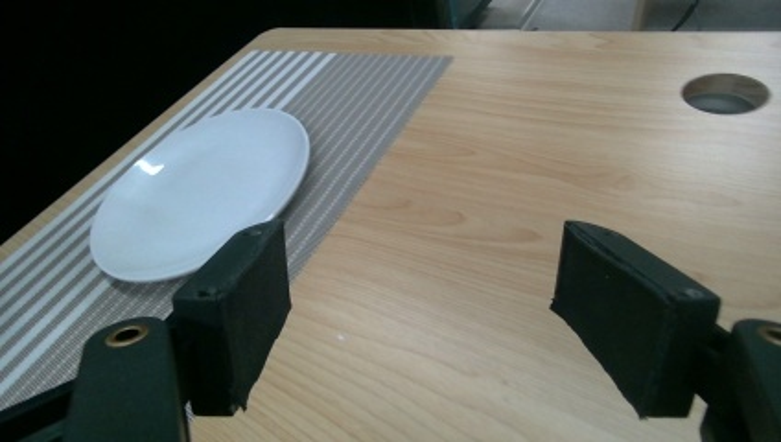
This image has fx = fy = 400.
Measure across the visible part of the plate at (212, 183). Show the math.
Actual span ≈ 19.9 cm
Edge pixels: (96, 260), (299, 123)
Span in pixels = sqrt((299 - 96)^2 + (260 - 123)^2) = 245 px
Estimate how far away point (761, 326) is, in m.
0.060
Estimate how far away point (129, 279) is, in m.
0.287
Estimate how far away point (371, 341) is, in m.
0.231
